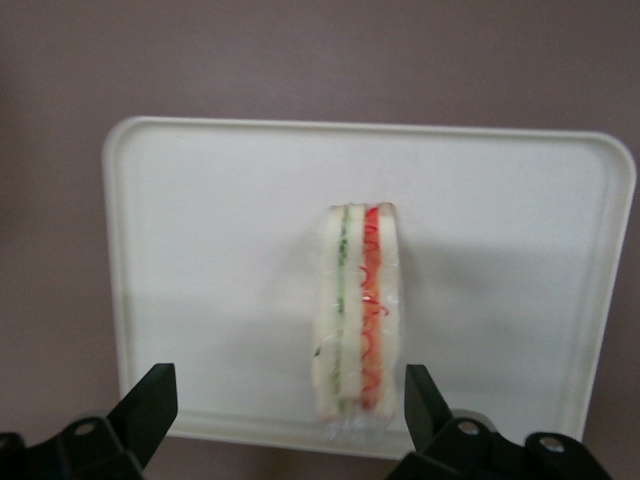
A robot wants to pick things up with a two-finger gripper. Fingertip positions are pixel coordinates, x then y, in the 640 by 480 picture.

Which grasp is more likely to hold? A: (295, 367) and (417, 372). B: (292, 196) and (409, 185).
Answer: A

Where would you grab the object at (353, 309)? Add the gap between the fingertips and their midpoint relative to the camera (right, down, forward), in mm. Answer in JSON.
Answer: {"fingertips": [[302, 309], [414, 314]], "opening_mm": 74, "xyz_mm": [23, 44, 257]}

